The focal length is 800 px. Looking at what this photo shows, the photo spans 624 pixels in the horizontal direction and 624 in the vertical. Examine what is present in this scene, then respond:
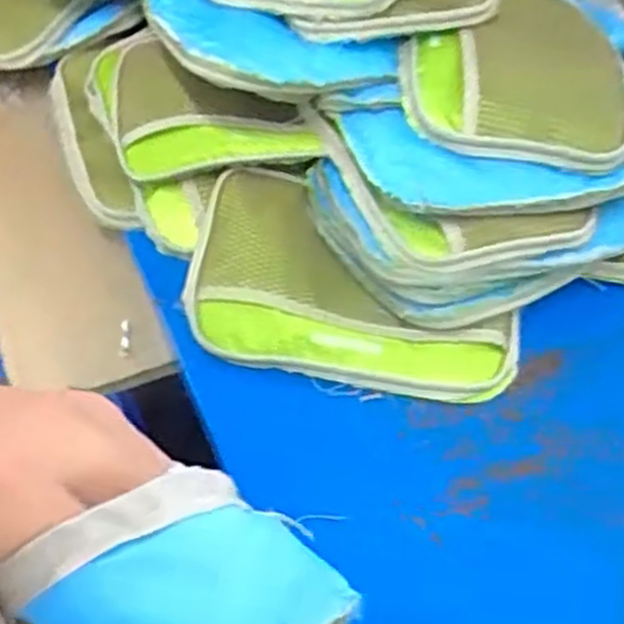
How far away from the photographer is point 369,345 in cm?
45.0

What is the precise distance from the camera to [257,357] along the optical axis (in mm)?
446

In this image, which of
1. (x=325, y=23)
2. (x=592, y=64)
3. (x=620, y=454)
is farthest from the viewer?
(x=592, y=64)

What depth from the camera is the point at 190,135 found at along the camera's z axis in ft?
1.614

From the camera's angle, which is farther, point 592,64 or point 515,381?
point 592,64

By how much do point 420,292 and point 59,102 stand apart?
0.315 m

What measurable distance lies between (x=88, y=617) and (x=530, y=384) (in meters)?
0.330

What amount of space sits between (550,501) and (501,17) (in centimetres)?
30.8

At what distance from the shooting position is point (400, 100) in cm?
47.8

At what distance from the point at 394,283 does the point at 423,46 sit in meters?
0.152

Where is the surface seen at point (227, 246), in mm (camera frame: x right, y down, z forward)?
(-50, -38, 475)

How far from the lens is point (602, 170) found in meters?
0.469

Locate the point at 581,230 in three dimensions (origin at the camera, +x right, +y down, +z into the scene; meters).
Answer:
(0.153, -0.046, 0.466)

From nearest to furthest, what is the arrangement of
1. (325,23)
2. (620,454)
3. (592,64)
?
(620,454) → (325,23) → (592,64)

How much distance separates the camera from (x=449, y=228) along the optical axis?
44.1 centimetres

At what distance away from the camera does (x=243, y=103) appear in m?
0.501

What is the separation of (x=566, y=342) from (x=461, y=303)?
7.7cm

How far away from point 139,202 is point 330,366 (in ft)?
0.558

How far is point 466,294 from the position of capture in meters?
0.445

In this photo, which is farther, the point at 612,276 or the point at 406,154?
the point at 612,276

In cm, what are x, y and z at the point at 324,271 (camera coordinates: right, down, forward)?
(0.7, -2.3, 47.5)

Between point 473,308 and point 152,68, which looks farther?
point 152,68

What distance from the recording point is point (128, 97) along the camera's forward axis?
541 millimetres
